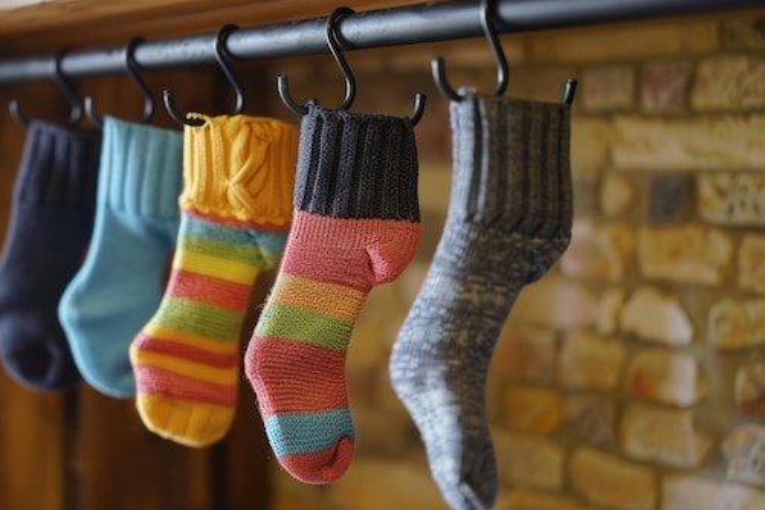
**Edge to edge, how wide is the striped sock at (330, 283), in centimeters? Leave out the unit.**
6.8

**The light blue knitted sock at (122, 252) and the ribbed sock cuff at (512, 164): which is further from the camera?**
light blue knitted sock

**camera to the striped sock at (330, 283) distance pls
[centimeters] Leave out the unit.**
92.4

**Can you estimate how wide the ribbed sock cuff at (512, 164) actually is, in centimeters? Leave out the unit.**
7.0

**distance from camera to the navy blue sock at (43, 255), in centimeters? Leave out the unit.**
113.8

**Please estimate the real-world length of the light blue knitted sock at (122, 252), taking its longest visible dimension. [centimeters] Leave out the unit.**
19.4

